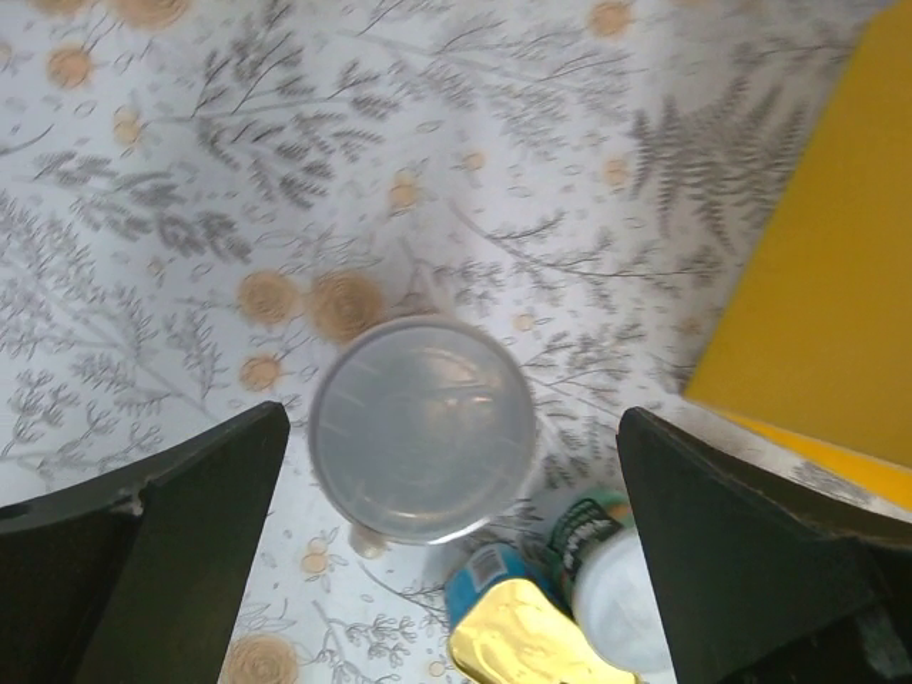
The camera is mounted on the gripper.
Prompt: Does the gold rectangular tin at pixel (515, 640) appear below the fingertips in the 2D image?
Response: Yes.

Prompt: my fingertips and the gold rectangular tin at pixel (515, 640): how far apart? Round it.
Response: Roughly 7 in.

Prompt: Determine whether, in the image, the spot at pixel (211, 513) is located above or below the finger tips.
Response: Below.

